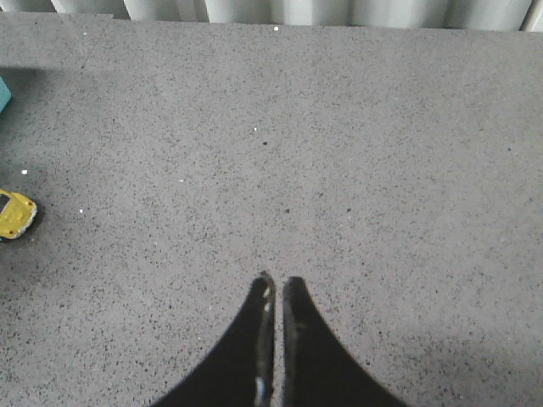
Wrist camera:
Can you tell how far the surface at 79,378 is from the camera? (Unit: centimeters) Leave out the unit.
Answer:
33.9
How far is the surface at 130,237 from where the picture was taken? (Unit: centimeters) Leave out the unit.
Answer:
41.1
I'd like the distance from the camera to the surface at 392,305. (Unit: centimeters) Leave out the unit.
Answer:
35.3
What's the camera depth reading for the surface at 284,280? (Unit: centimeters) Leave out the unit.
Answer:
37.2
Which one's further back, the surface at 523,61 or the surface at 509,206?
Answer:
surface at 523,61
